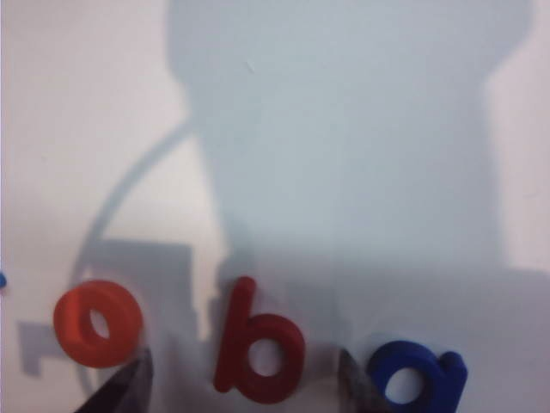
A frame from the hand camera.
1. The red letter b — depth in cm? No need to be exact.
10 cm
